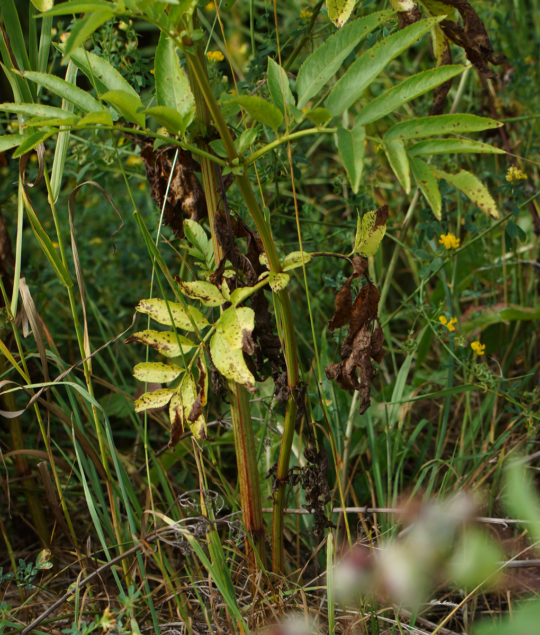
### Measure the dry grass blade at x=77, y=255 to the serrated leaf at x=372, y=64, straight line. Round it.
0.36 metres

### How far from the camera would you say the serrated leaf at x=372, y=64 is? Round it.
0.60 metres

### Given the dry grass blade at x=77, y=255 and the green plant stem at x=281, y=298, return the one farther from the camera.
the dry grass blade

### Distance of the drooping dead leaf at x=358, y=339 from the lens? Round it.
0.71 metres

### How far off is the small green leaflet at x=370, y=231 from the point at x=171, y=190? Round it.
0.21 metres

